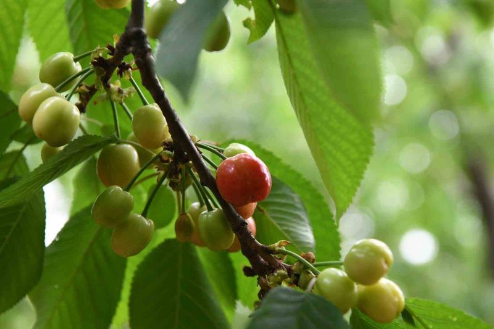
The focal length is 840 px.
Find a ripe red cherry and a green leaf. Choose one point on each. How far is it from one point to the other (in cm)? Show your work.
Ripe red cherry: pixel (243, 179), depth: about 31.0 cm
Green leaf: pixel (322, 115), depth: about 34.0 cm
Offset in the image plane: about 4.1 cm
Depth offset = 34.0 - 31.0 = 3.0 cm
Straight-line distance = sqrt(offset in the image plane^2 + depth offset^2) = sqrt(4.1^2 + 3.0^2) = 5.1 cm
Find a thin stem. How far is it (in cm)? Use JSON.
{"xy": [298, 258], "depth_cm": 30.3}
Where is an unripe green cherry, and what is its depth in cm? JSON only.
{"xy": [56, 121], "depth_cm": 32.2}
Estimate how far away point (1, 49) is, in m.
0.401
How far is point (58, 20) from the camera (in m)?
0.427
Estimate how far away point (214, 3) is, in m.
0.260
